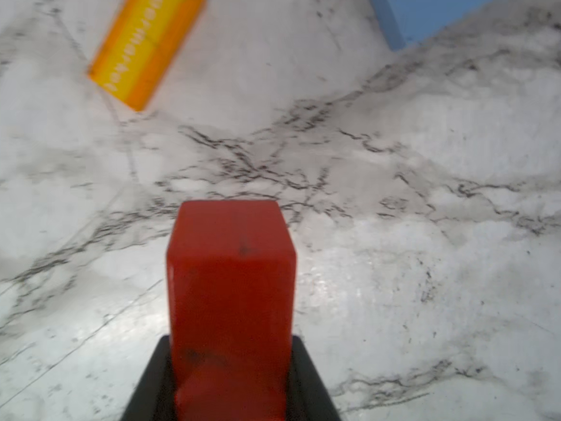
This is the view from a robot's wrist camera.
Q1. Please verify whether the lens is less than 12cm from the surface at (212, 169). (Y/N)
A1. N

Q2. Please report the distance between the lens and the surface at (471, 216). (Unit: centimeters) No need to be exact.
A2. about 19cm

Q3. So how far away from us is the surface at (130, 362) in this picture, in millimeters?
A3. about 191mm

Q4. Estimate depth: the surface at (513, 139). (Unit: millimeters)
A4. about 176mm

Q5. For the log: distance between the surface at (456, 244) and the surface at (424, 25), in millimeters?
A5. about 106mm

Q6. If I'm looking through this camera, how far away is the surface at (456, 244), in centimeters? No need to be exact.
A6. about 19cm

